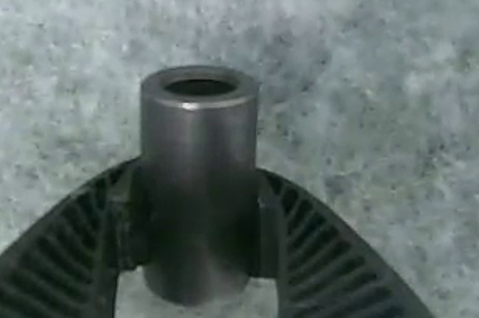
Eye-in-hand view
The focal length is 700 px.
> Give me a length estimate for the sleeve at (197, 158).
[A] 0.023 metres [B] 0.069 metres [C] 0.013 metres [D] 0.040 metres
D
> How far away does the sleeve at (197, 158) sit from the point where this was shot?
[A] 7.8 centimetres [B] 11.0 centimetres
B
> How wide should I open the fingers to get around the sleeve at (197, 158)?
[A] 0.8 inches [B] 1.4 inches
A
